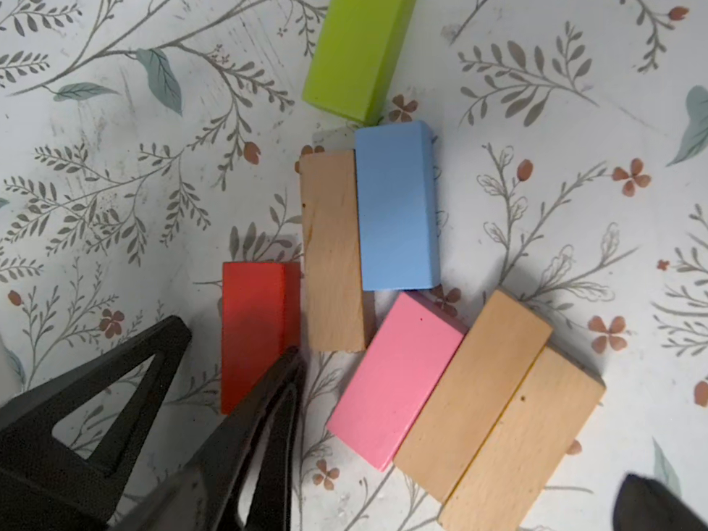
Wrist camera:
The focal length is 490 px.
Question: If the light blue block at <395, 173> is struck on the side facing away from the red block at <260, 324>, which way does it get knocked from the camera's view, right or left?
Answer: left

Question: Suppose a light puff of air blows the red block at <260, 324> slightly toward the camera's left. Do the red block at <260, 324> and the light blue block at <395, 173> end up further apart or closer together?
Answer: further apart

